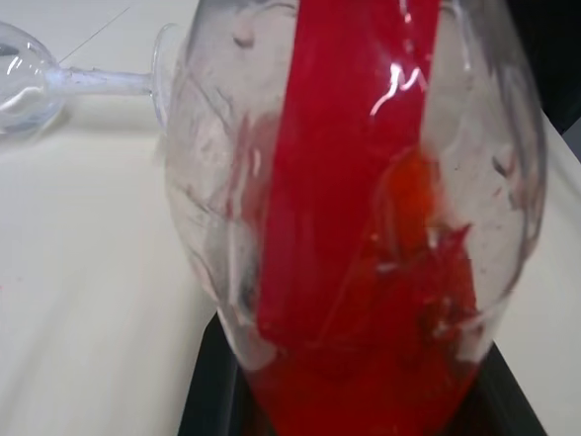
At what distance from the camera does the spot at (6, 384) appear? (in m)
0.145
The spot at (6, 384) from the spot at (110, 397), distance? (in m)
0.040
Need depth of the spot at (64, 76) from the camera. (in m)
0.216
Tell me the distance from the viewpoint to the spot at (104, 282). (in m)
0.176
Find the distance between the spot at (23, 370) and the camera. (in m)
0.149
